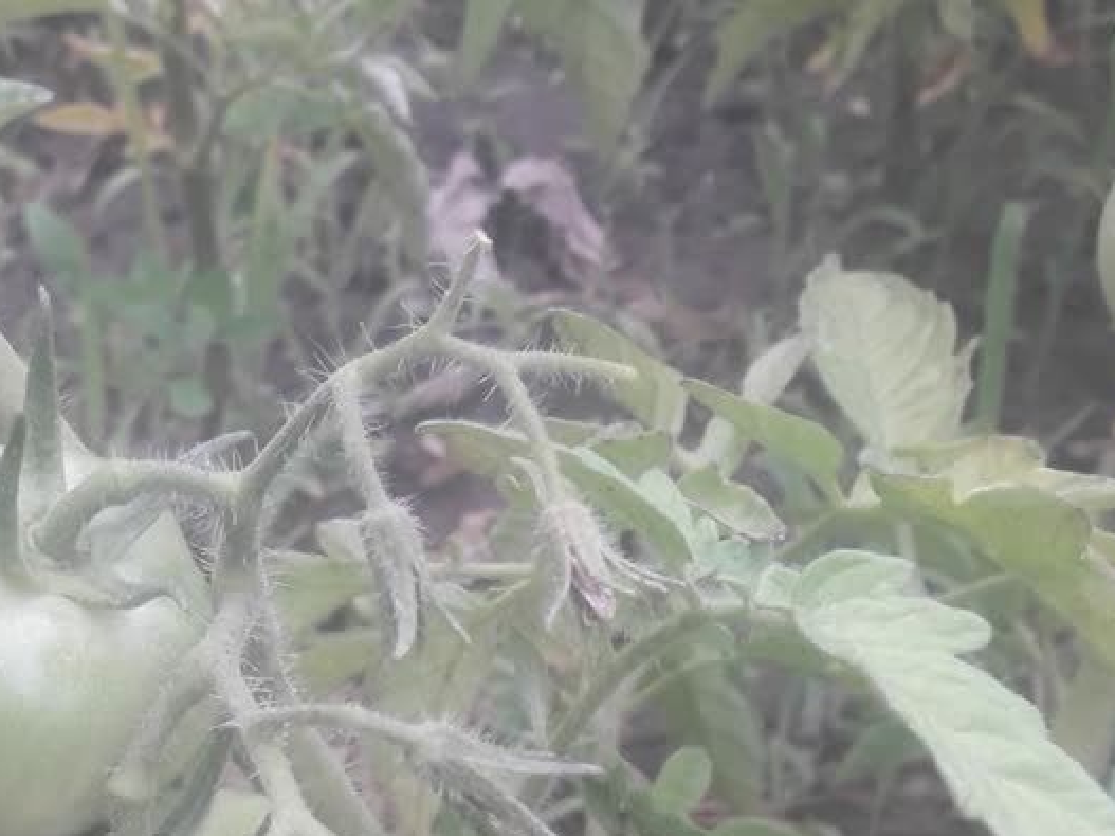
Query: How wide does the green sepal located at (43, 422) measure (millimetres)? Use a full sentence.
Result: A grasp on the green sepal located at (43, 422) requires a jaw opening of about 5 mm.
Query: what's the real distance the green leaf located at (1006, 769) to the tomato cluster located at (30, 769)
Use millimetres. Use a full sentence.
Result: Between the green leaf located at (1006, 769) and the tomato cluster located at (30, 769), the distance is 123 mm.
